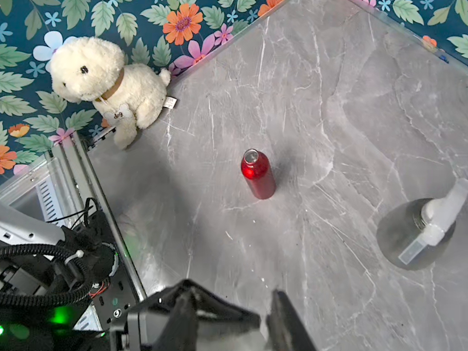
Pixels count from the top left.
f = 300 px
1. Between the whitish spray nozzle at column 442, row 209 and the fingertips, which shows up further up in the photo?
The whitish spray nozzle at column 442, row 209
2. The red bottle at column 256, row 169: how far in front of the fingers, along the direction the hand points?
13.4in
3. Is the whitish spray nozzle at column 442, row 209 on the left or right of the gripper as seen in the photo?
Right
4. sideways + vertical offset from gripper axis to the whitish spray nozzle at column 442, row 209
Right: 8.9in, down: 4.6in
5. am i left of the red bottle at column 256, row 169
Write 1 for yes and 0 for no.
1
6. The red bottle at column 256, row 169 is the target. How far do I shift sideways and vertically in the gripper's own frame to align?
Right: 1.9in, down: 6.5in
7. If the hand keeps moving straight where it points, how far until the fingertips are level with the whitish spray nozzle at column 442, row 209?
7.6in
